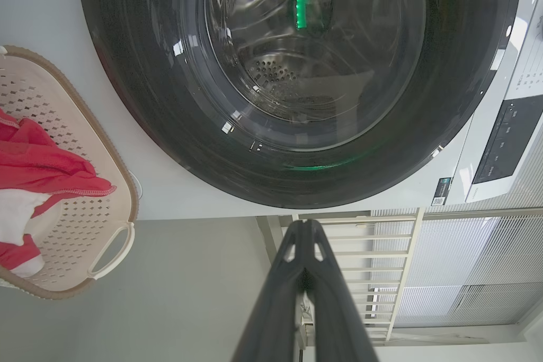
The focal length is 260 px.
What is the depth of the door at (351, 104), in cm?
33.2
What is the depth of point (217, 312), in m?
1.021
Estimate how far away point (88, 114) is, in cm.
36.6
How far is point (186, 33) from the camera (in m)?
0.329
